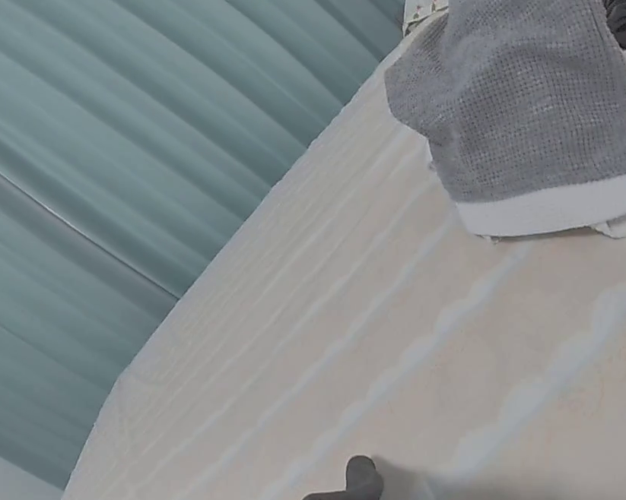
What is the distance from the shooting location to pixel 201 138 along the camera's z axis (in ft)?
4.51

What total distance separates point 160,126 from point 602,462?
4.865 ft

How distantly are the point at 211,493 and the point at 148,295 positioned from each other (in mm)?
1378

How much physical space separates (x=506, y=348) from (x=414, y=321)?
2.99 inches

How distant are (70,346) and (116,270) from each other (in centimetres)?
48.8

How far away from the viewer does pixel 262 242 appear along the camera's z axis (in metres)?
0.76

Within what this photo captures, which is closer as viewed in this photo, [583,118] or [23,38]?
[583,118]

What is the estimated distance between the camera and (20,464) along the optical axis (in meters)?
1.76

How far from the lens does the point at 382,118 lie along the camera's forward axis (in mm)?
632

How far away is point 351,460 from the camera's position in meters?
0.20

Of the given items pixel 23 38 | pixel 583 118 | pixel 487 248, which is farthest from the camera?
pixel 23 38

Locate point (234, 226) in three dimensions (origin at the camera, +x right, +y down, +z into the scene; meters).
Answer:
(-0.298, -0.094, 1.500)

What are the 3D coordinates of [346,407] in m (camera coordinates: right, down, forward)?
(0.022, 0.102, 0.242)

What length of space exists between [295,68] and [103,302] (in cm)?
119.5

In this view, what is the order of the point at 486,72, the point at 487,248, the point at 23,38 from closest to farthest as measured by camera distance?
1. the point at 486,72
2. the point at 487,248
3. the point at 23,38

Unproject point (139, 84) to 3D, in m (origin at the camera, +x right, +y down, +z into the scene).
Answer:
(-0.596, -0.592, 1.280)

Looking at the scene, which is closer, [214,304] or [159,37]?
[214,304]

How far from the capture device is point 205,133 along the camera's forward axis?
137.1 cm

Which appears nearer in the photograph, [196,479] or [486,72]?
[486,72]

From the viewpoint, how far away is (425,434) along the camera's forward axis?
7.09 inches

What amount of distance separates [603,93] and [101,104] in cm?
149.0

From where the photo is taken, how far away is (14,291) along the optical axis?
145.7 centimetres

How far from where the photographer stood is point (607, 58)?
16.1 cm
